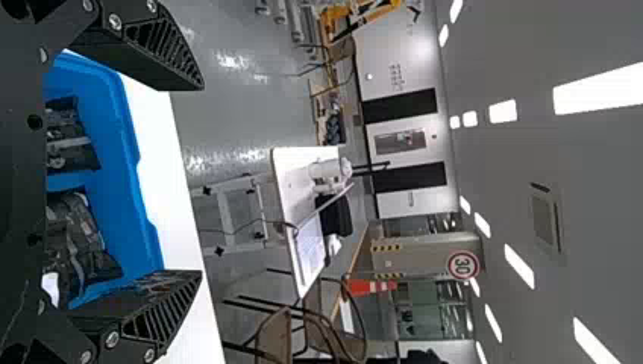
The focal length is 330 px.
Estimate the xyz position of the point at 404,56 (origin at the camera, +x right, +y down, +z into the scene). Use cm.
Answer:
(193.3, -292.2, 773.4)

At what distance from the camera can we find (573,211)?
3138mm

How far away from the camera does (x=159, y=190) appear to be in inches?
21.78

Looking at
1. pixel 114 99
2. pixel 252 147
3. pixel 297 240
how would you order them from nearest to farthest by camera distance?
pixel 114 99 → pixel 297 240 → pixel 252 147

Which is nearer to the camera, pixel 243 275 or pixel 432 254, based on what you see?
pixel 243 275

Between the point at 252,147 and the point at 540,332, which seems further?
the point at 540,332

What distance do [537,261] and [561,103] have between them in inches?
84.55

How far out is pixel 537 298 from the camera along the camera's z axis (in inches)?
170.89

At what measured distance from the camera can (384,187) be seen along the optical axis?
26.939 ft

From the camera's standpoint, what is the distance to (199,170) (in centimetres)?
202.1

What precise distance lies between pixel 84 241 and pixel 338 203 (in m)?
1.264

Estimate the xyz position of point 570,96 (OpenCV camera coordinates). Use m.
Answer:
(2.233, -0.756, 2.921)

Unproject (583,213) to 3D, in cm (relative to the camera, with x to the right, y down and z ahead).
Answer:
(238.8, 30.1, 297.8)

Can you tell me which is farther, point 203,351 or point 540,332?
point 540,332

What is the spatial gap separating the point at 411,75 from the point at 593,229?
5.739 metres

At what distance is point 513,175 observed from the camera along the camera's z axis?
466.2 cm

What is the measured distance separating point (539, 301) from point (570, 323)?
797 millimetres

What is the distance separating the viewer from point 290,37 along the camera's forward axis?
4.144 m

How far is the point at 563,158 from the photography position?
10.518ft

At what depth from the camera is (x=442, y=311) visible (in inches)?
336.67

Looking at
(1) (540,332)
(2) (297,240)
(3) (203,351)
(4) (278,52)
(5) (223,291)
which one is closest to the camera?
(3) (203,351)

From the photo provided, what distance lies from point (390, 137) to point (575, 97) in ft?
16.979

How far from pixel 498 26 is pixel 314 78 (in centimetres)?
264.0
